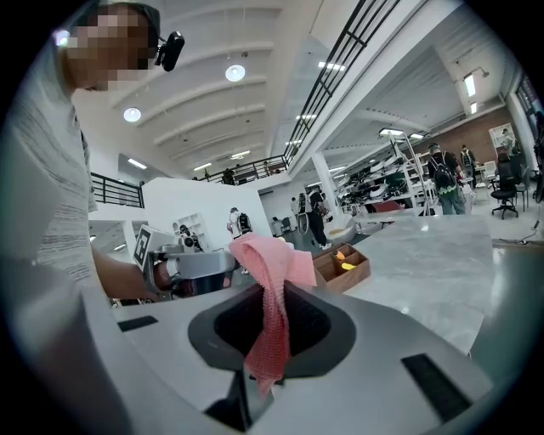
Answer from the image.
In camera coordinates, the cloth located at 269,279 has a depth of 9 cm.
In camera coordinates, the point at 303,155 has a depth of 387 cm.
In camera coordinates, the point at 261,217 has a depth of 393 cm.
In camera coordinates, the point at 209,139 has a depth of 467 cm.
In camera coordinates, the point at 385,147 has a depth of 153 cm.
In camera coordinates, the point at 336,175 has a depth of 316 cm.
